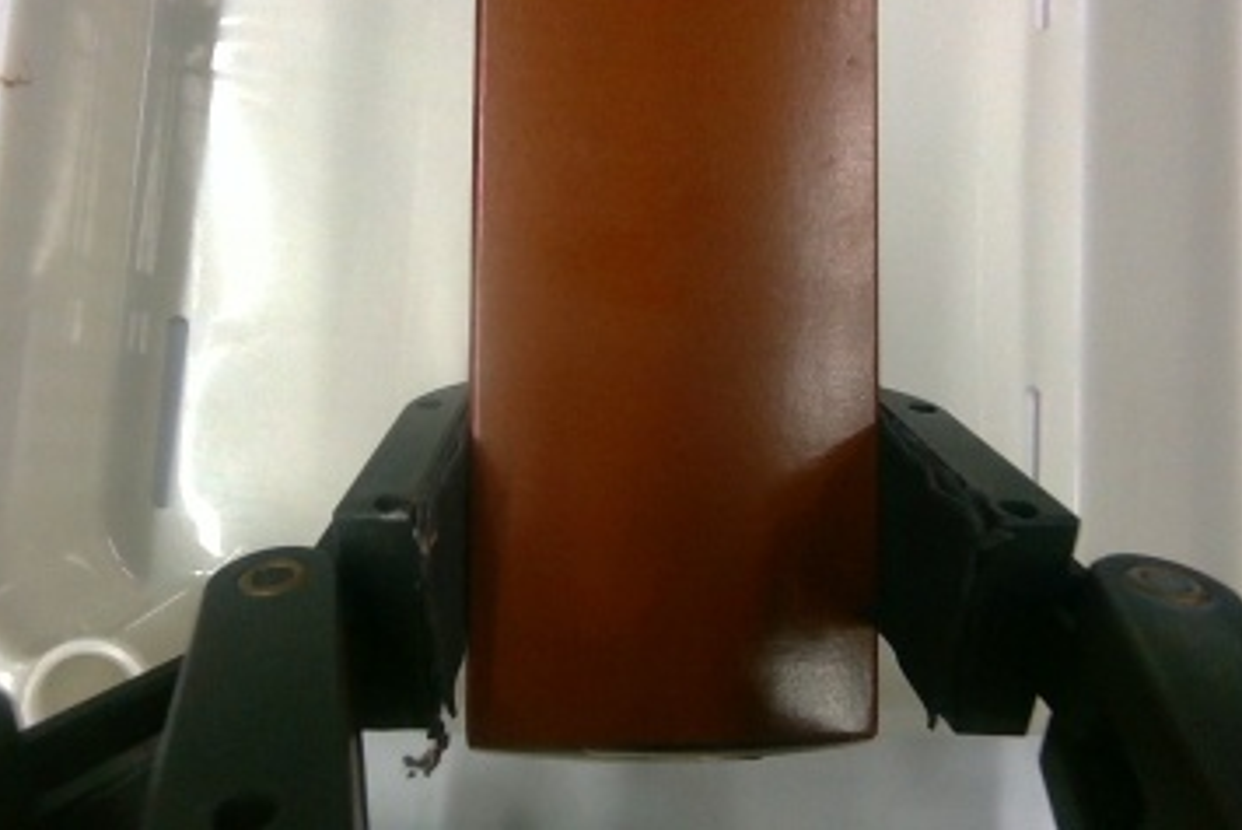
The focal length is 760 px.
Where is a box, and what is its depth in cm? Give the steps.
Pixel: (673, 341)
Edges: (474, 369), (876, 369)
Apparent size = 876 - 474 = 402 px
Real size ≈ 4.5 cm
Depth = focal length · real size / apparent size = 760 · 4.5 / 402 = 8.5 cm
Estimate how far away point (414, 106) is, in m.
0.149
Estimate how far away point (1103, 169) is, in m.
0.160
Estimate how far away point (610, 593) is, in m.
0.084
